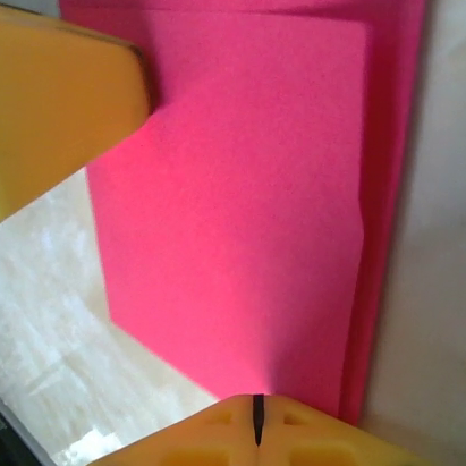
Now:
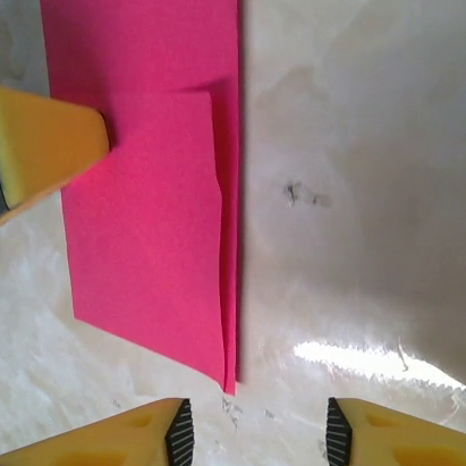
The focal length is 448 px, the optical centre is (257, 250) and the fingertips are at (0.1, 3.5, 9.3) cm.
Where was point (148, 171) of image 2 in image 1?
[223, 146]
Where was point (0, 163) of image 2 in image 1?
out of view
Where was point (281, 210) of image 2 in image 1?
out of view
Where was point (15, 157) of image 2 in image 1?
out of view
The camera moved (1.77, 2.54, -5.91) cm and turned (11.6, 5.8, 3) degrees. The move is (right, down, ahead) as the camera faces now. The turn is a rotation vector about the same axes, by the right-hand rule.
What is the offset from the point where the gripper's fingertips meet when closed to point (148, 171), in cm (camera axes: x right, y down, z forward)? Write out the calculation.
Match in image 1: (223, 146)
Lens distortion: small
Corrected for the turn = (223, 146) rotated by (-11.6, -5.8, -3) degrees = (175, 241)
Parallax in y = 241 - 171 = 70 px
Pixels from centre = 241 - 250 = -9 px
Depth = (focal length * move down - pixels from centre * move ahead) / parallax = (448 * 2.54 - (-9) * (-5.91)) / 70 = (1137.92 - 53.19) / 70 = 1084.73 / 70 = 15.5 cm
Right of the camera = (x - centre x) * depth / focal length = (148 - 257) * 15.5 / 448 = -3.8 cm
Down from the camera = (y - centre y) * depth / focal length = (171 - 250) * 15.5 / 448 = -2.7 cm
From the fingertips = (right, down, depth) - fingertips = (-3.8, -2.7, 15.5) - (0.1, 3.5, 9.3) = (-3.9, -6.2, 6.2) cm
Is that point where the fingertips would close? no
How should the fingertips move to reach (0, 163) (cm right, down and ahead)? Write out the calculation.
Match in image 1: out of view, so can't triangulate
Depth by eye ~ 12.3 cm
Right of the camera = (x - centre x) * depth / focal length = (0 - 257) * 12.3 / 448 = -7.1 cm
Down from the camera = (y - centre y) * depth / focal length = (163 - 250) * 12.3 / 448 = -2.4 cm
From the fingertips = (right, down, depth) - fingertips = (-7.1, -2.4, 12.3) - (0.1, 3.5, 9.3) = (-7.2, -5.9, 3.0) cm
Is that point where the fingertips would close? no
